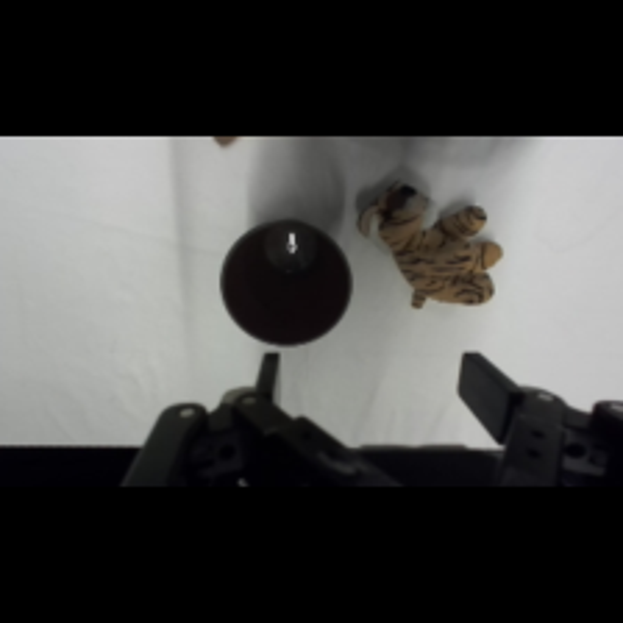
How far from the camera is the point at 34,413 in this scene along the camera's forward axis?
438mm

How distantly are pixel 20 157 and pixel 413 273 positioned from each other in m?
0.391

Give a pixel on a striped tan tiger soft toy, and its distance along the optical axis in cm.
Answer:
(432,246), 31.8 cm

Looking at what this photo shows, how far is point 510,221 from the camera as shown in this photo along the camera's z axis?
35.0 cm

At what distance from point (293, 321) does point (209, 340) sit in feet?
0.516

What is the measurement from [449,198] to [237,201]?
214mm

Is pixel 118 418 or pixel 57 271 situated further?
pixel 118 418

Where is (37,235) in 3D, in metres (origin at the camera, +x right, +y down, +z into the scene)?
(-0.286, -0.084, 0.349)

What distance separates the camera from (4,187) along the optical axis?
331 millimetres

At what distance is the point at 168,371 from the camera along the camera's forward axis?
41.6cm

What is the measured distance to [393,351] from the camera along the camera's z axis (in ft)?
1.340

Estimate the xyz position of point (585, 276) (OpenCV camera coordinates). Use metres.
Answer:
(0.305, -0.044, 0.376)

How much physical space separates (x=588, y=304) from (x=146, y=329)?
514 mm

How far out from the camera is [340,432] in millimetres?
456

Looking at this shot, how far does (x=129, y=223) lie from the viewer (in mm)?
346

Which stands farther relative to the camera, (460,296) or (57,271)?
(57,271)

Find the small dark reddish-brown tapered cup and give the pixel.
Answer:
(287, 285)

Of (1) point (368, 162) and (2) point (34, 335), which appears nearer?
(1) point (368, 162)

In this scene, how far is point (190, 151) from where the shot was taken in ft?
1.052
